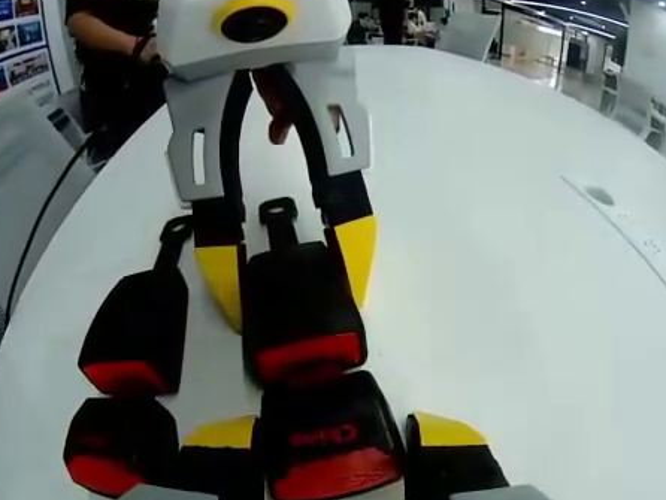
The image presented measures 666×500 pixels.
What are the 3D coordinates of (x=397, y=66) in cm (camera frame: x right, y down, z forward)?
(19.6, -55.5, 82.2)

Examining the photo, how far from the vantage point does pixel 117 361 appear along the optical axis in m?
0.113

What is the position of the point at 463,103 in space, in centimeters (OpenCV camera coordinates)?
(23.3, -26.6, 49.0)

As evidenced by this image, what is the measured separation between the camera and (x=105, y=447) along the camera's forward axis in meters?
0.082

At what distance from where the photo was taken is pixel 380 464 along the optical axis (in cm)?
8.8

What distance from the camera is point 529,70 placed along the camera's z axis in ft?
13.429

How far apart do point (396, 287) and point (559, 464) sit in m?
0.134

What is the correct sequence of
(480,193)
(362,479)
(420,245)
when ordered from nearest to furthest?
1. (362,479)
2. (420,245)
3. (480,193)

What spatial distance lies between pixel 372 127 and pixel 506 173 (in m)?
0.176

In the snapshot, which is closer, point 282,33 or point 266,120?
point 282,33

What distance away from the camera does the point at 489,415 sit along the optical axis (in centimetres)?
11.6

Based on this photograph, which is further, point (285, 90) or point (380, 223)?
point (380, 223)

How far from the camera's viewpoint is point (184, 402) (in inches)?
5.07

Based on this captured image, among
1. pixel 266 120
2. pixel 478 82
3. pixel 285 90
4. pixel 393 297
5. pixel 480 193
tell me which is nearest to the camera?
pixel 285 90

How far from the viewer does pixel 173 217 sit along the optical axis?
0.254m

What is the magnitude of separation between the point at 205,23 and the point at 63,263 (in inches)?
10.60

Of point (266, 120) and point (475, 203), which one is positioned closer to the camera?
point (475, 203)

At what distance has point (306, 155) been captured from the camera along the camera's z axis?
0.152 metres

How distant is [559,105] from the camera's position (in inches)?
24.08

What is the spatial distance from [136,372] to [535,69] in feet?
20.570

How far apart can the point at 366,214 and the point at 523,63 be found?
619.8 centimetres

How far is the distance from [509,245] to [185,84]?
8.73 inches

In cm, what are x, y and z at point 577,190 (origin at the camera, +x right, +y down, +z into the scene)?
(26.8, -7.3, 26.7)
